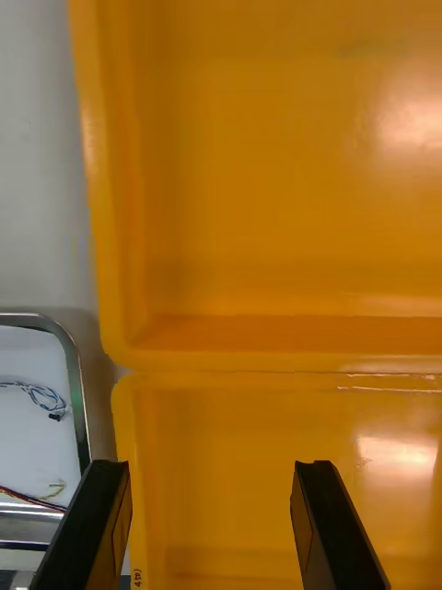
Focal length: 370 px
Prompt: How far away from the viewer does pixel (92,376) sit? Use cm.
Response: about 34.2cm

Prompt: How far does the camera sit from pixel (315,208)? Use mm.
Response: about 290mm

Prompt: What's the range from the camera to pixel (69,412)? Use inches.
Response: about 13.7in

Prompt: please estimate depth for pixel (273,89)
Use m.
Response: about 0.269m

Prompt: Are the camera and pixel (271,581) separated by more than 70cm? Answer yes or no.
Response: no

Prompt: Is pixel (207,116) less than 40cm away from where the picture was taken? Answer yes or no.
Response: yes

